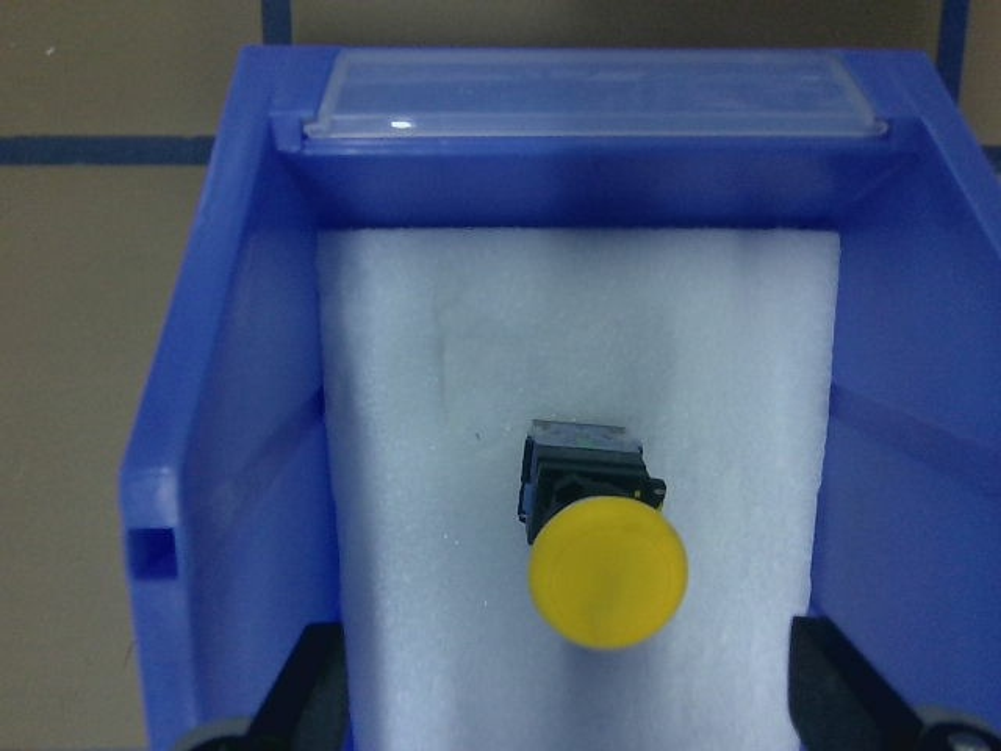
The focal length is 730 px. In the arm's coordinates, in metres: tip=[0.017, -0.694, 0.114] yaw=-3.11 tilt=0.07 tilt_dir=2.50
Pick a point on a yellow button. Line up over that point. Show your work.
Yellow button: pixel (609, 571)
Where the gripper would land: (554, 612)
Error right in the picture ≈ 0.013 m
Error up in the picture ≈ 0.010 m
Picture right, in the arm's axes = (cos(yaw), sin(yaw)) = (cos(-3.11), sin(-3.11)) = (-1.000, -0.032)
Picture up, in the arm's axes = (-sin(yaw), cos(yaw)) = (0.032, -1.000)
Move = error right × picture right + error up × picture up = 0.013 × (-1.000, -0.032) + 0.010 × (0.032, -1.000) = (-0.013, -0.010) m
New position = tip + move = (0.017, -0.694) + (-0.013, -0.010) = (0.004, -0.704) m
Length of the move = √((-0.013)² + (-0.010)²) = 0.016 m
Lined up before the move (within 0.02 m)? 0.016 < 0.02, so yes
